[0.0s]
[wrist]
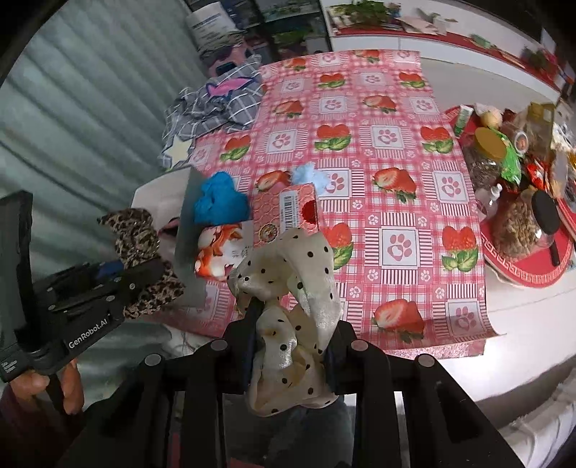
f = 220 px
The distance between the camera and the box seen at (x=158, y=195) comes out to 19.7 inches.
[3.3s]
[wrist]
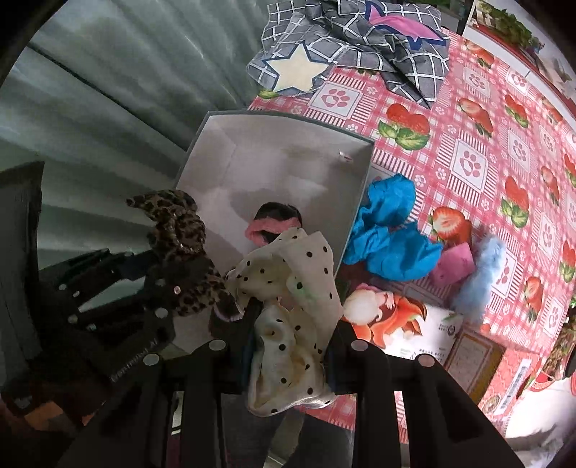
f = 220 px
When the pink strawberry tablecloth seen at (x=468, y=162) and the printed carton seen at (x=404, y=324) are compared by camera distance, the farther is the pink strawberry tablecloth.
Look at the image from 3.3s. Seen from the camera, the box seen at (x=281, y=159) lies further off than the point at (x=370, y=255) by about 3.0 inches.
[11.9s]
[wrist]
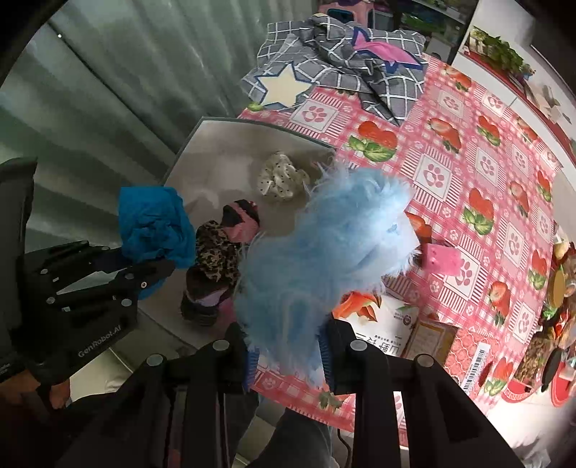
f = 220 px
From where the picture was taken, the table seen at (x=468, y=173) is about 12.3 inches away.
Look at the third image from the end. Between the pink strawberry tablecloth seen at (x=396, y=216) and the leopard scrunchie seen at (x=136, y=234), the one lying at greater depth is the pink strawberry tablecloth.
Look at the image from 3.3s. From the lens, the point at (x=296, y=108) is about 12.1 inches away.
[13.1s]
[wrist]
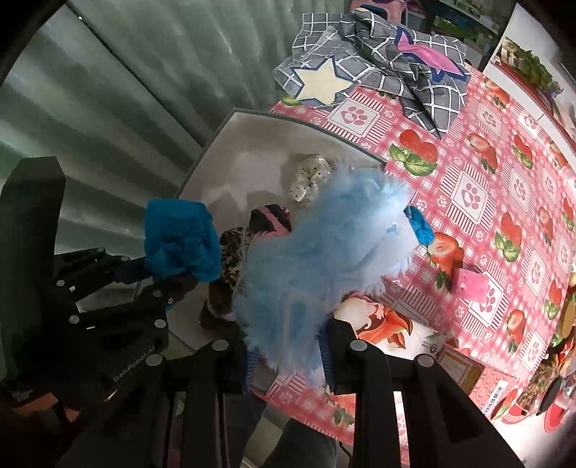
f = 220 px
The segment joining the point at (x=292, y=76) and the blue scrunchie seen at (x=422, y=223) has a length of 13.2 inches.
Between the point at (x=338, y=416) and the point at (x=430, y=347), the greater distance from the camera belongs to the point at (x=338, y=416).
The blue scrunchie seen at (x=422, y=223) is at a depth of 9.6 inches.
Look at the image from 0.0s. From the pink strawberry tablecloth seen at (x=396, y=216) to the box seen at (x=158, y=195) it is 22.1 inches.
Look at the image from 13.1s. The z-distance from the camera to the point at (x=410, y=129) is 12.1 inches.
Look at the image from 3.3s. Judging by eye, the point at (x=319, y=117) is 11.8 inches from the camera.
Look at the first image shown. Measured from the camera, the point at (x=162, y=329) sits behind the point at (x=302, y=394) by 36.7 inches.
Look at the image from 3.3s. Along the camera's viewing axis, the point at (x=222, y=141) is 11.1 inches out.
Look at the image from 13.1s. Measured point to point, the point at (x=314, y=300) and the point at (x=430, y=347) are 8.5 inches apart.
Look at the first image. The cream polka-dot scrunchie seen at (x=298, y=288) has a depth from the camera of 3.8 inches.
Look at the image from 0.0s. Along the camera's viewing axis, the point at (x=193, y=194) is 16.0 inches out.
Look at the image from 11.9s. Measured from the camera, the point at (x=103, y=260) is 5.1 inches away.
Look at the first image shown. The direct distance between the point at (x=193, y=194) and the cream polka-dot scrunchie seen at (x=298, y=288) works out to 15.3 inches.
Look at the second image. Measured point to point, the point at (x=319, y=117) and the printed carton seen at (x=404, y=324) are 12.1 inches apart.
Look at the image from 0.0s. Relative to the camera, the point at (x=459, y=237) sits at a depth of 12.4 inches.
